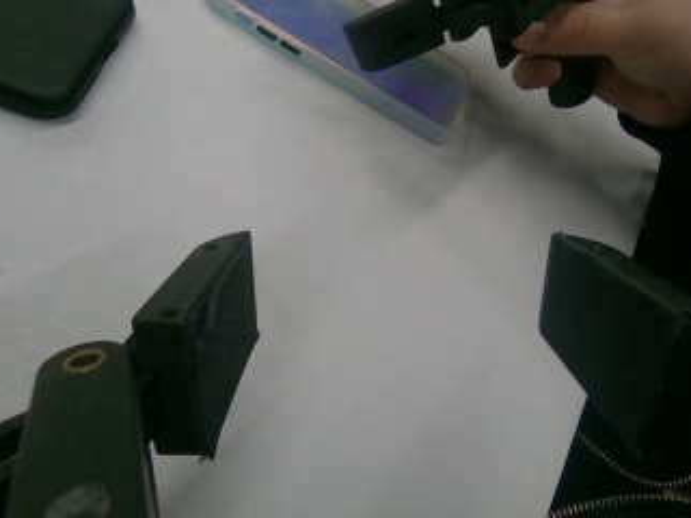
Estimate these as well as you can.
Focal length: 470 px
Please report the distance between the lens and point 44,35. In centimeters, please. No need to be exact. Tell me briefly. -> In this image, the depth of point 44,35 is roughly 17 centimeters.
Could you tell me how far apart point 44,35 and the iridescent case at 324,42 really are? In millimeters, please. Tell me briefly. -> Point 44,35 and the iridescent case at 324,42 are 128 millimeters apart.
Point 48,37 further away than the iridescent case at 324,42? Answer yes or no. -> No
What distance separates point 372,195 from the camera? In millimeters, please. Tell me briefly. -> Relative to the camera, point 372,195 sits at a depth of 214 millimeters.
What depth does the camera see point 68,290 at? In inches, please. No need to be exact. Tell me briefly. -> In camera coordinates, point 68,290 has a depth of 6 inches.
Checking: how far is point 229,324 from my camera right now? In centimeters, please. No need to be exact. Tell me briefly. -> Relative to the camera, point 229,324 sits at a depth of 9 centimeters.
